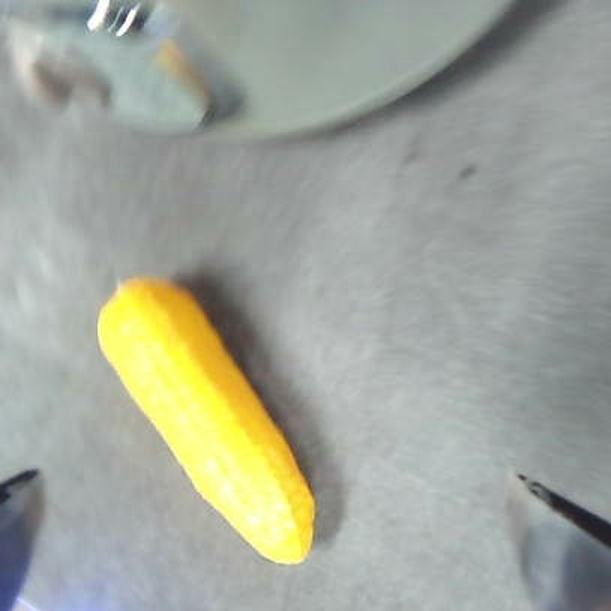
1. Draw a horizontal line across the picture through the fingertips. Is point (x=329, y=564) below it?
yep
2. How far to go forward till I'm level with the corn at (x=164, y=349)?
about 13.9 centimetres
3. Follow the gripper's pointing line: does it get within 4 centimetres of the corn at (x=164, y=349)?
nope
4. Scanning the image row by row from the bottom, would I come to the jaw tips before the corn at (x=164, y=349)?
yep
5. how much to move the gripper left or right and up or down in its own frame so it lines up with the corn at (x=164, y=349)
4.9 centimetres left and 2.2 centimetres down
